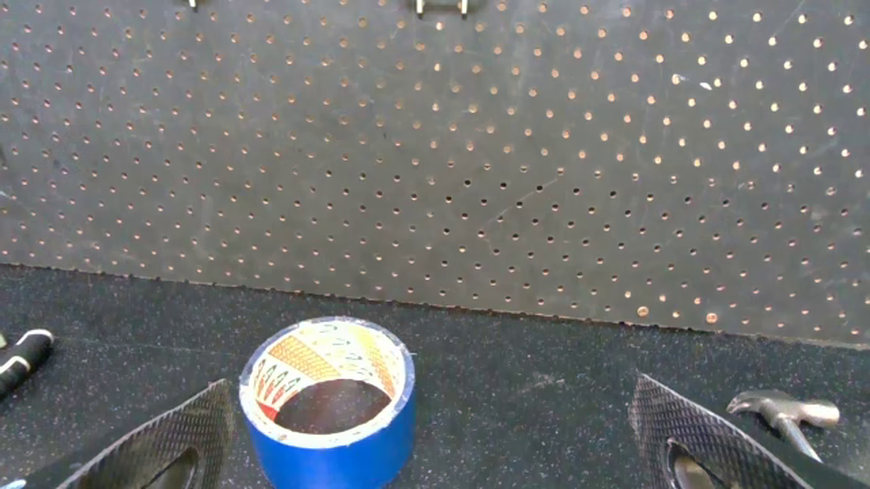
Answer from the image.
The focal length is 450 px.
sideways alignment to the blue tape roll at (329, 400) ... 6.7 centimetres to the left
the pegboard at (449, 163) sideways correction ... 0.7 centimetres to the right
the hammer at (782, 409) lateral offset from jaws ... 20.5 centimetres to the right
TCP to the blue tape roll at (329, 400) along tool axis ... 12.7 centimetres
